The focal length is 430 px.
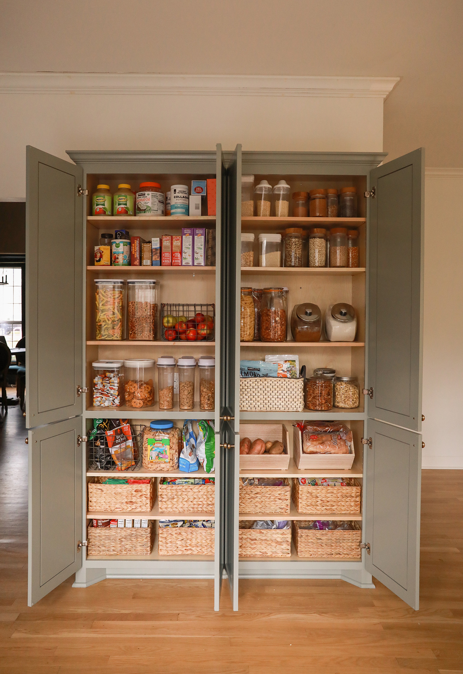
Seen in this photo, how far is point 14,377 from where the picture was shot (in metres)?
8.44

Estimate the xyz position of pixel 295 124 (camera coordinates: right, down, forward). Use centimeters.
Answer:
(40, -132, 267)

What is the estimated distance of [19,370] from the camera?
668 centimetres

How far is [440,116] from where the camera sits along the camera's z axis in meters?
3.06

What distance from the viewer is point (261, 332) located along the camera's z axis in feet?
7.84

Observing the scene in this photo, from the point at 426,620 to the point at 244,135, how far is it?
2.84m

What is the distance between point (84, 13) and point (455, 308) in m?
3.93

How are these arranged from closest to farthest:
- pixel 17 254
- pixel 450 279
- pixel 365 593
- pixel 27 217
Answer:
pixel 27 217, pixel 365 593, pixel 450 279, pixel 17 254

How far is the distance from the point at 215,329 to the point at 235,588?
1263mm

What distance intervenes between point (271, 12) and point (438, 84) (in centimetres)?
124

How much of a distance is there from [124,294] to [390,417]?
5.13ft

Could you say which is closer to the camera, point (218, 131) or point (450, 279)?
point (218, 131)

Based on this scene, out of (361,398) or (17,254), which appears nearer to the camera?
(361,398)

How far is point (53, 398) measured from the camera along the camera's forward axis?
213 cm

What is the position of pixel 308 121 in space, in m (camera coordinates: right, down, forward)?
(0.48, -1.34, 2.67)

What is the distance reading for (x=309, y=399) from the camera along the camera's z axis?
241 centimetres

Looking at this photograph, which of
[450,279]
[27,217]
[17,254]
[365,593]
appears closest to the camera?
[27,217]

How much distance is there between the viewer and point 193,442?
7.88ft

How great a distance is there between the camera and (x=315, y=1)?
1.99 metres

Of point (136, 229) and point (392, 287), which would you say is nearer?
point (392, 287)

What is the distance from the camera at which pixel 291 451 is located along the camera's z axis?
8.71ft

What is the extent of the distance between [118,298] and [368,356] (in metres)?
1.40

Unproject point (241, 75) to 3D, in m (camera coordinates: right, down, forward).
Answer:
(0.06, -1.58, 2.59)
